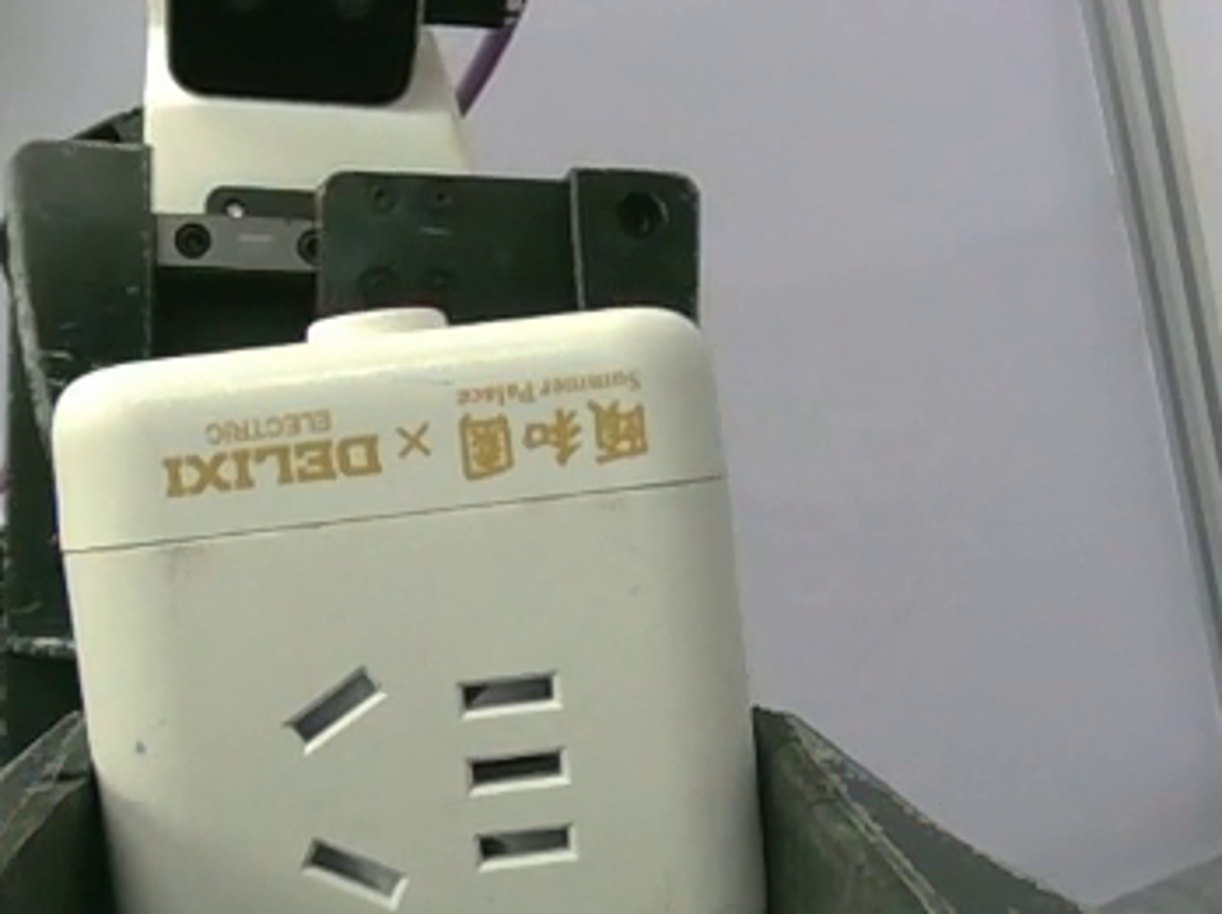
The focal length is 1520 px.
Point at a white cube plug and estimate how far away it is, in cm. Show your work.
Location: (397, 513)
Opposite edges: (84, 700), (741, 622)
Span in pixels = sqrt((741 - 84)^2 + (700 - 622)^2) = 662 px
Physical span: about 5.4 cm
Distance = focal length * physical span / span in pixels = 1520 * 5.4 / 662 = 12.4 cm
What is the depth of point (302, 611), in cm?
12.1
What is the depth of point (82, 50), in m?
0.765
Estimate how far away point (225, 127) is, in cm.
25.7
